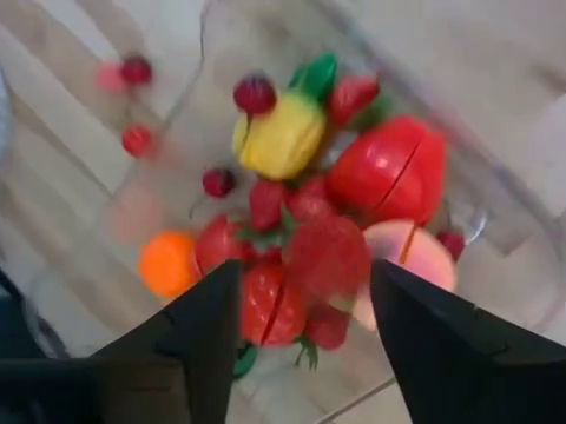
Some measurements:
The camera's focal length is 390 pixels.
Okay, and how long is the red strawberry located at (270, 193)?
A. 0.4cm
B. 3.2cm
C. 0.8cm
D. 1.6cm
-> B
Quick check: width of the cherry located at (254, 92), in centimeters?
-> 2.2cm
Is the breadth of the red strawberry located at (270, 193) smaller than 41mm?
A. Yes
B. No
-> A
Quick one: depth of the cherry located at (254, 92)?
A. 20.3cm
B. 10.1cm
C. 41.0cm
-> A
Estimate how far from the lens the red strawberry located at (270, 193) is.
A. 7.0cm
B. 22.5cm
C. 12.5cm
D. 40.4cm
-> B
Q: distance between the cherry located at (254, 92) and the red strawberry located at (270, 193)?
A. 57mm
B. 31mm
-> A
